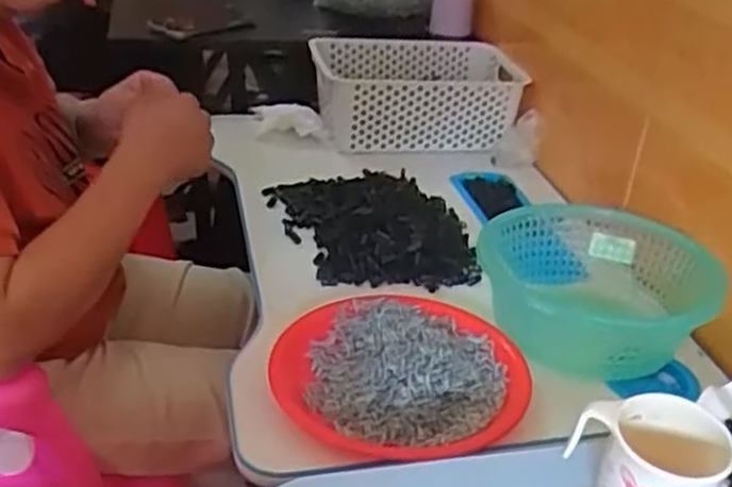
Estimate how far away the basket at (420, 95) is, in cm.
119.9
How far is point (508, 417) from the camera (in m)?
0.698
